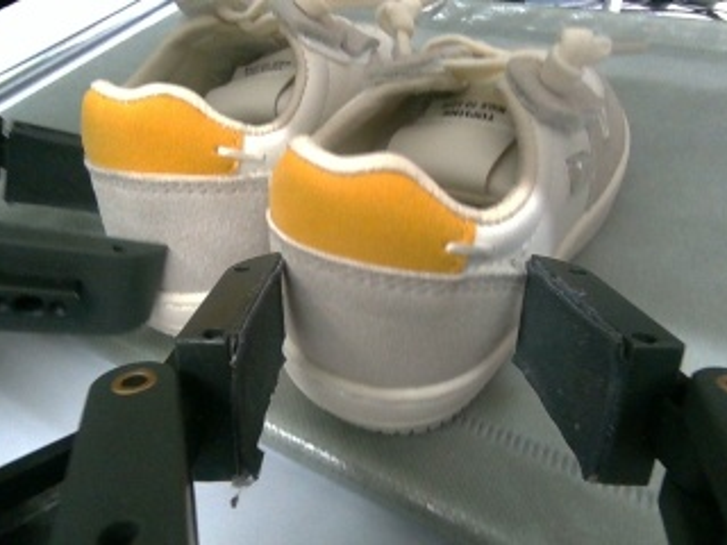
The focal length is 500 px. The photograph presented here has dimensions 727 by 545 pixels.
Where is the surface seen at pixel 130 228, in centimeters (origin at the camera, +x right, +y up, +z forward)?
(-6.0, 1.2, 12.7)

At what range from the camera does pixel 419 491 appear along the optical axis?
111mm

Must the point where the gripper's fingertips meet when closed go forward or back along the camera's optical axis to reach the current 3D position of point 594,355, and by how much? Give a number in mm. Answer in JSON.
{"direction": "back", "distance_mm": 39}

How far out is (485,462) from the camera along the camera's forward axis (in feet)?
0.379

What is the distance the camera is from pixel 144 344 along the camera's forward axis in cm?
14.5

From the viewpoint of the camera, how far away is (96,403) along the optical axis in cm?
6.0

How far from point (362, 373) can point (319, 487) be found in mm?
39

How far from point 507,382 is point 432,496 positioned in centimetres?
3.5

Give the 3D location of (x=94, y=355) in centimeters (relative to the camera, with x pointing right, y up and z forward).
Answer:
(-8.2, -2.5, 14.9)

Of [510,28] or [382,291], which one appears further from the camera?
[510,28]

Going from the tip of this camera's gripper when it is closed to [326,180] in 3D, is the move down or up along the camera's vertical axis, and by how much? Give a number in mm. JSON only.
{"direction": "up", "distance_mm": 22}

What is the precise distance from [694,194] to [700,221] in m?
0.013

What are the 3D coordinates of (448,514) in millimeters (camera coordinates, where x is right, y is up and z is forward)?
(19, -53, 108)

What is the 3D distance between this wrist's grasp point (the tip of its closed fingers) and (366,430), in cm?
3.5

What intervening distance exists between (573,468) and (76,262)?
120 mm

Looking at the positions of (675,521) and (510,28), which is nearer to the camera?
(675,521)

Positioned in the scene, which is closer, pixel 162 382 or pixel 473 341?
pixel 162 382

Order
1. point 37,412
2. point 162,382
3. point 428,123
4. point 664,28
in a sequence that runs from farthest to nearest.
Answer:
point 664,28 > point 37,412 > point 428,123 > point 162,382

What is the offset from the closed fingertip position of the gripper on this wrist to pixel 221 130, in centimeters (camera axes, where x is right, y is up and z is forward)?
(-3.9, 3.9, 0.1)

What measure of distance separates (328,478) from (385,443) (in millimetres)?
16

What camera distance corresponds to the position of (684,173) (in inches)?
6.83

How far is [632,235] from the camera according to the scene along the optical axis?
15.7 centimetres

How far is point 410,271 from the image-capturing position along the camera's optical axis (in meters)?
0.083

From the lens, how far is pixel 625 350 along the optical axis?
0.222 feet

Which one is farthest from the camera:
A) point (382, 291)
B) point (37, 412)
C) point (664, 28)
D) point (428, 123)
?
point (664, 28)

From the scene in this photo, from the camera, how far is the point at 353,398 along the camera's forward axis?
97 millimetres

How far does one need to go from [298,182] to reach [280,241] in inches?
0.51
